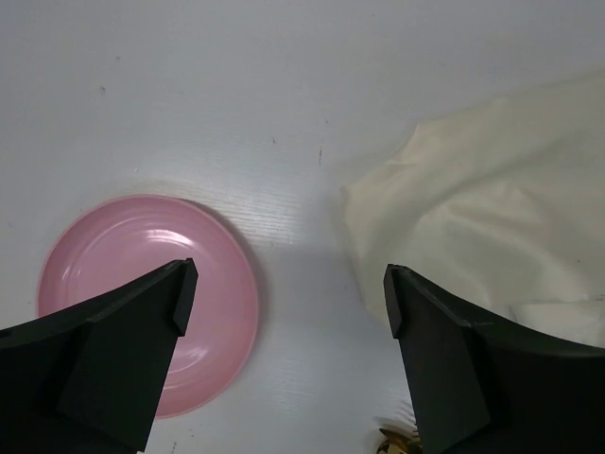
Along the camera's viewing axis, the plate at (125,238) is thirty-four centimetres out.
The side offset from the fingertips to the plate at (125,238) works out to sixteen centimetres left.
